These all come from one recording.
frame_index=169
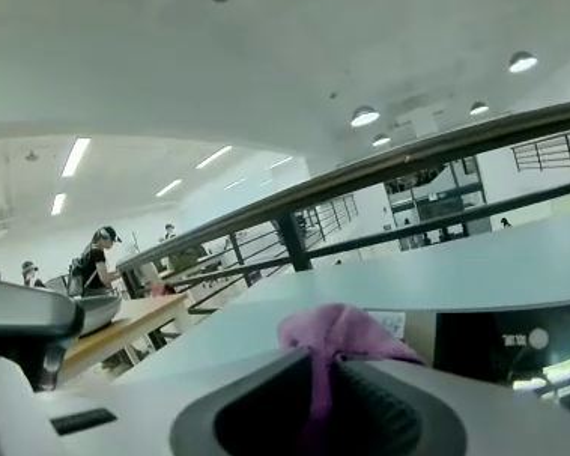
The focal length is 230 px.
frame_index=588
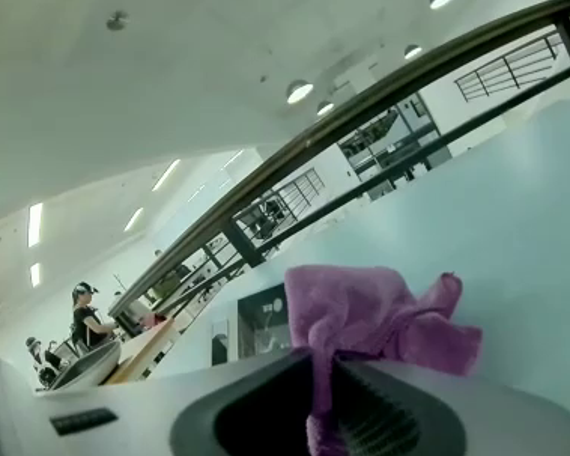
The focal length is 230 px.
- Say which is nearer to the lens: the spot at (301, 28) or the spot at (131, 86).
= spot at (131, 86)
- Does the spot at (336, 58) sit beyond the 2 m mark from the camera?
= yes
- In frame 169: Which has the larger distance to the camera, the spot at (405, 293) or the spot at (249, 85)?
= spot at (249, 85)
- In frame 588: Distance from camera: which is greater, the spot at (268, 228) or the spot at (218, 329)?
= spot at (268, 228)
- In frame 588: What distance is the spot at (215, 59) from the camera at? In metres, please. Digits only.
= 3.05
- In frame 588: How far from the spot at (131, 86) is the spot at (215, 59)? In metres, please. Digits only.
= 1.34
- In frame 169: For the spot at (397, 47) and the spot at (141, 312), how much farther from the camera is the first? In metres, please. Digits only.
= 2.18
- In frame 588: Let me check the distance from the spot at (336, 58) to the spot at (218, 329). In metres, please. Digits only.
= 6.13
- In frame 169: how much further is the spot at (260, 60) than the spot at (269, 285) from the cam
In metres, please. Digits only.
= 2.25
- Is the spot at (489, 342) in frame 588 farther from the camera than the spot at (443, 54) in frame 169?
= no
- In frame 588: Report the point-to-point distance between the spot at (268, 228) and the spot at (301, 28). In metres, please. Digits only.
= 3.77
